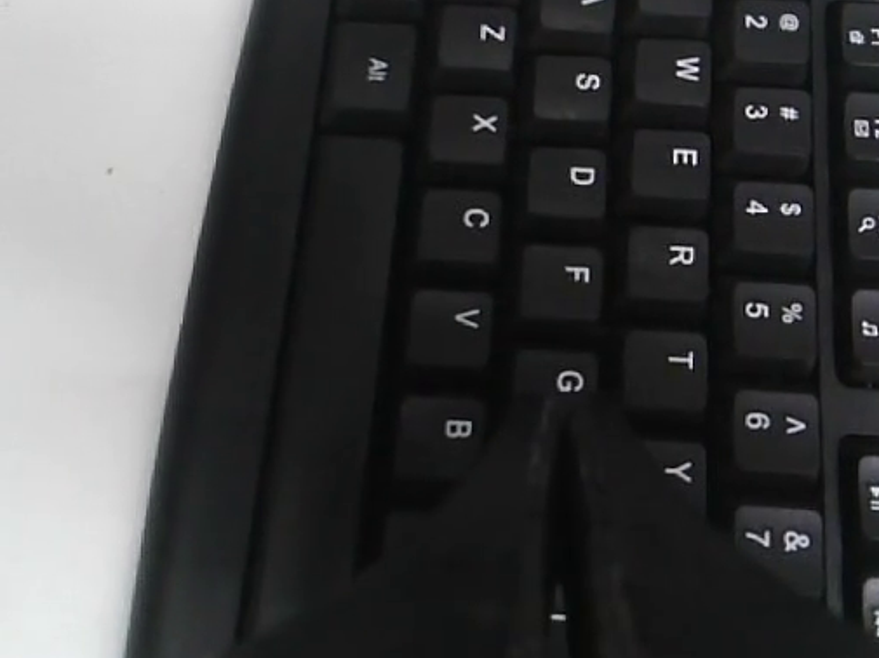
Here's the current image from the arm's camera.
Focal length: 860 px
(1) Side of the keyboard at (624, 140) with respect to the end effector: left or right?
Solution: right
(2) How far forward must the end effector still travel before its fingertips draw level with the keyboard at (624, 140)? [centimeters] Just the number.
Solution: 5.9
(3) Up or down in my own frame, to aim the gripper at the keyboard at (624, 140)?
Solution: up
